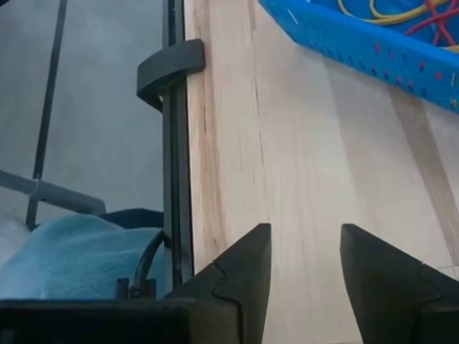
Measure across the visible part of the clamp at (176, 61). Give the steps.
Real span ≈ 6.4 cm
Endpoints: (140, 98), (199, 39)
Span in the image = √((199 - 140)² + (98 - 39)²) = 83 px
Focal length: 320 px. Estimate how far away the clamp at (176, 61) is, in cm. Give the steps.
Distance = focal length · real span / span in the image = 320 · 6.4 / 83 = 24.7 cm
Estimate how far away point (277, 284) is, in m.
0.166
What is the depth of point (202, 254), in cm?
18.7
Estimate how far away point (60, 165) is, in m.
1.550
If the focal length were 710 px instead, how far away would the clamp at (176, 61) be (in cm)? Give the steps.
Distance = focal length · real span / span in the image = 710 · 6.4 / 83 = 54.7 cm
